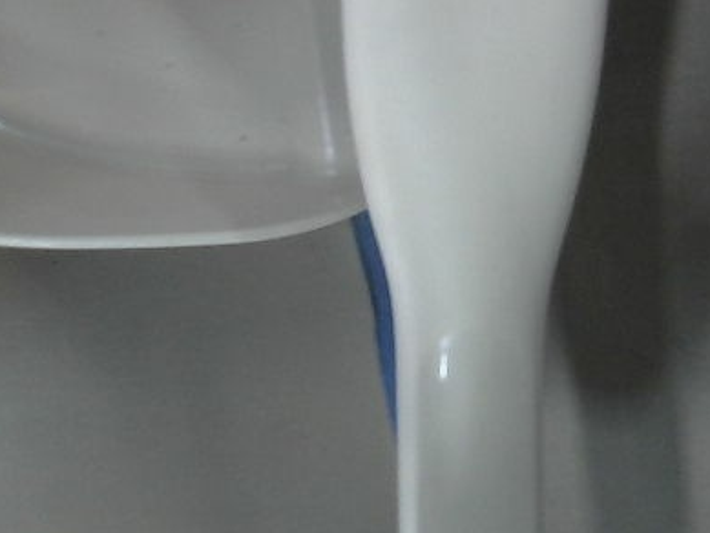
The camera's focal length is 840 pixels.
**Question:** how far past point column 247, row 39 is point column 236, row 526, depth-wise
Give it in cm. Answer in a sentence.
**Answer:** Compared with point column 247, row 39, point column 236, row 526 is farther from the lens by 5.8 cm.

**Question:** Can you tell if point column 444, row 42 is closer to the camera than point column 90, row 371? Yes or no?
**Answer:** yes

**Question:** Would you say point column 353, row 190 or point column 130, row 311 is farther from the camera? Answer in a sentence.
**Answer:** Between point column 353, row 190 and point column 130, row 311, the greater distance from the camera belongs to point column 130, row 311.

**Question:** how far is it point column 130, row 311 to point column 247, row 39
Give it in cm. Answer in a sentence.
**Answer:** The real-world distance between point column 130, row 311 and point column 247, row 39 is approximately 8.6 cm.

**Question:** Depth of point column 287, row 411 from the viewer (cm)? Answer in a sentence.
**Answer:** The picture puts point column 287, row 411 at a depth of 23.5 cm.

